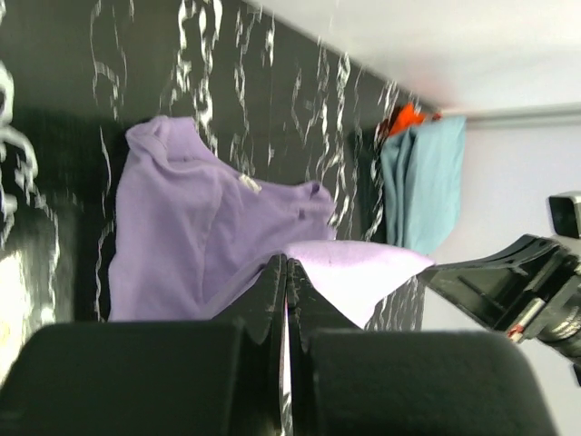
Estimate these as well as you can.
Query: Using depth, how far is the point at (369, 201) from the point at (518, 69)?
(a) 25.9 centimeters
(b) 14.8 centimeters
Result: a
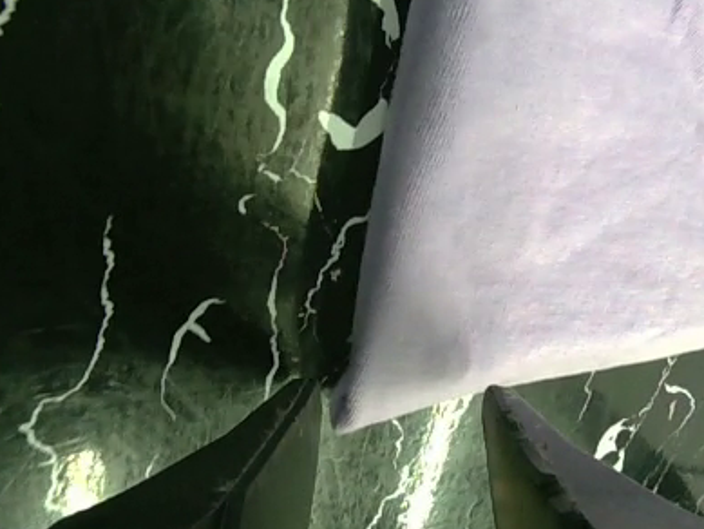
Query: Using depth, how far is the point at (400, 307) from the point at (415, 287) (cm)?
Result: 0.5 centimeters
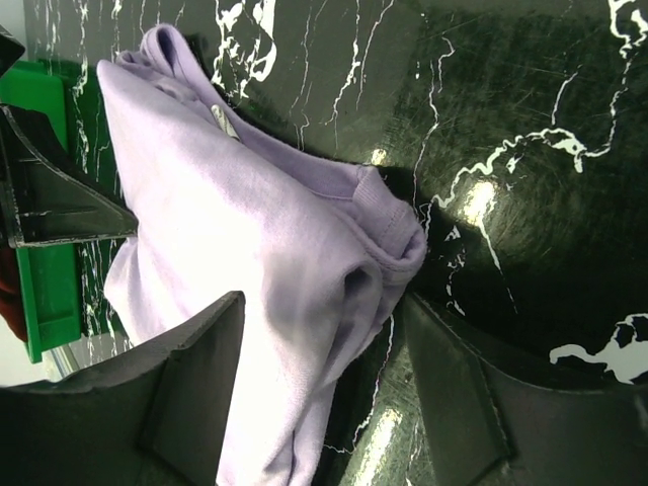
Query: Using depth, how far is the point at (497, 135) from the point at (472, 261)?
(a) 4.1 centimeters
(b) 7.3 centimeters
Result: a
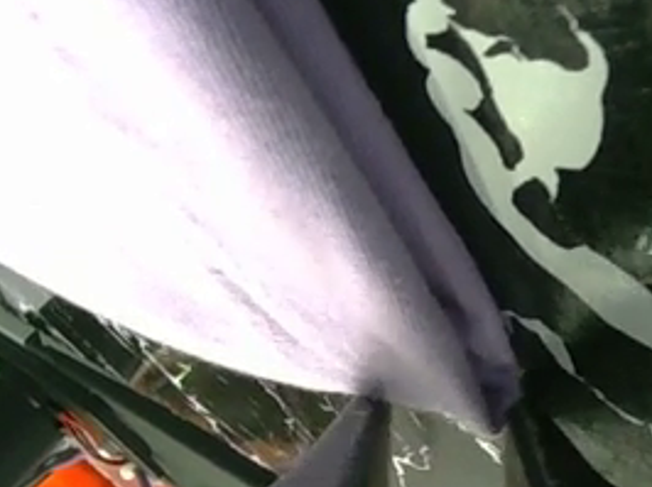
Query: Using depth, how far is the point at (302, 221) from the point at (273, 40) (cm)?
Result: 2.2 centimeters
